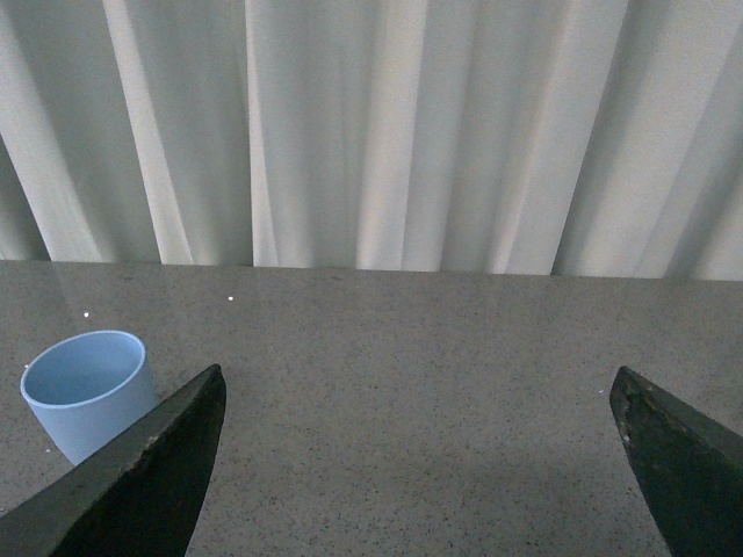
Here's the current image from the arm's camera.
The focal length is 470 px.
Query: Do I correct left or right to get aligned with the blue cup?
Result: left
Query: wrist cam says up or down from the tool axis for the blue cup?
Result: down
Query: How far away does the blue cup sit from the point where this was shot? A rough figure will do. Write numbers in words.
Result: three hundred seventy-two millimetres
